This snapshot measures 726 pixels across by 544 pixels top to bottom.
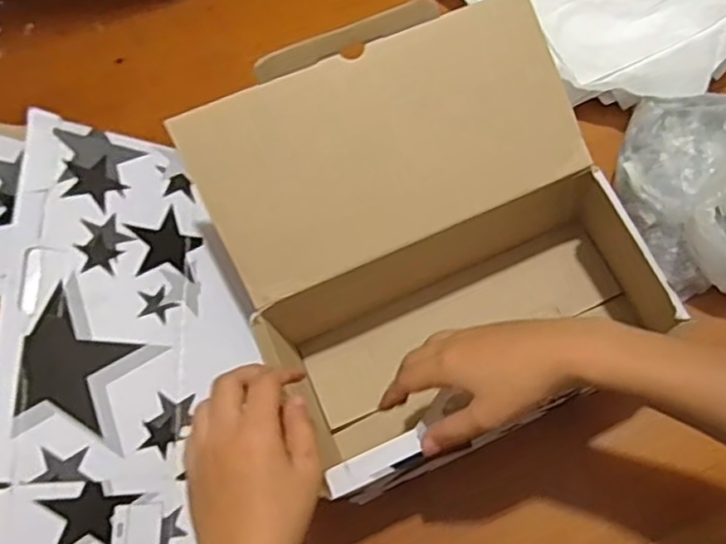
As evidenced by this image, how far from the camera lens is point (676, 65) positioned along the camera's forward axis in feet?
1.89

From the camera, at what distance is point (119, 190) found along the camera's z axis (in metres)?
0.58

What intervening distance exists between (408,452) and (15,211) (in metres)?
0.33

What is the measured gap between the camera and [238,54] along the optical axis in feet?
2.37

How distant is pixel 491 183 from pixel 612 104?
0.614 feet

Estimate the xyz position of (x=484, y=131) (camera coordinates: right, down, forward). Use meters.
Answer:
(0.099, -0.111, 0.522)

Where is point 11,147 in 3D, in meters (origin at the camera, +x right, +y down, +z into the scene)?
(-0.257, -0.094, 0.575)

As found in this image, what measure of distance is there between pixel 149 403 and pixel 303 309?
136 mm

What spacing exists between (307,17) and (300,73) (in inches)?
10.20

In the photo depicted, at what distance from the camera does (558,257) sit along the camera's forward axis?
0.58 m

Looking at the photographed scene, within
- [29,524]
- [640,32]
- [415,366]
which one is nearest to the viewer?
[415,366]

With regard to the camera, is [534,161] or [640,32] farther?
[640,32]

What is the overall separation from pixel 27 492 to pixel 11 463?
2.1 cm

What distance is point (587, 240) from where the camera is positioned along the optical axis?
1.884 feet

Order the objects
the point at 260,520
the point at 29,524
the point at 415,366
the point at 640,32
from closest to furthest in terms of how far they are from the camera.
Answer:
the point at 260,520
the point at 415,366
the point at 29,524
the point at 640,32

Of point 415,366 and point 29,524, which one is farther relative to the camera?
point 29,524

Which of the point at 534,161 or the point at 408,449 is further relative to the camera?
the point at 534,161

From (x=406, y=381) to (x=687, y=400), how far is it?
0.18 meters

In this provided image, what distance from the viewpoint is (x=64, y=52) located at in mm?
749

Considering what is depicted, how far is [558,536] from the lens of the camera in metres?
0.50

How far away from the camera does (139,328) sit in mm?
552

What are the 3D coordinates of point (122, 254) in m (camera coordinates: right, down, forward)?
(-0.178, -0.013, 0.563)

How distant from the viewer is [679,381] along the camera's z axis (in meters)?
0.34
